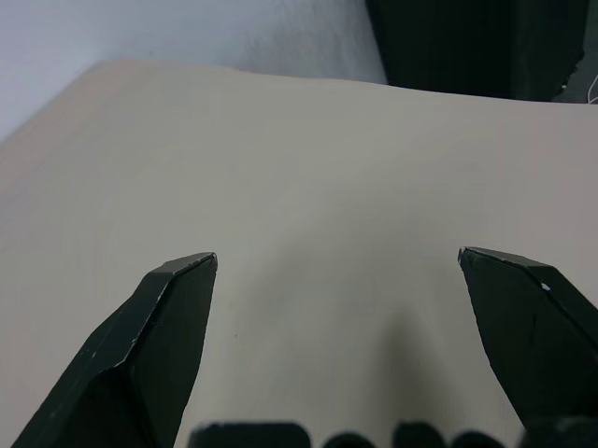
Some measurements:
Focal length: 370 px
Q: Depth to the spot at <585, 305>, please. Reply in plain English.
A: The spot at <585, 305> appears at a camera distance of 6.6 centimeters.
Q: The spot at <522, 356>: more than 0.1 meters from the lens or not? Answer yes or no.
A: No
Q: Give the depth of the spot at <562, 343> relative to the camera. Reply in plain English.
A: From the viewpoint of this photo, the spot at <562, 343> is 6.4 centimeters away.
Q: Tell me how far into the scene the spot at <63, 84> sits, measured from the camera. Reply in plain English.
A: The distance from the camera to the spot at <63, 84> is 54.7 centimeters.
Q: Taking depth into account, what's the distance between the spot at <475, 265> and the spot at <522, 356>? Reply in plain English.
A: The distance from the spot at <475, 265> to the spot at <522, 356> is 2.6 centimeters.
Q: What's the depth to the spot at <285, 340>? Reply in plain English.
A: Relative to the camera, the spot at <285, 340> sits at a depth of 14.2 centimeters.
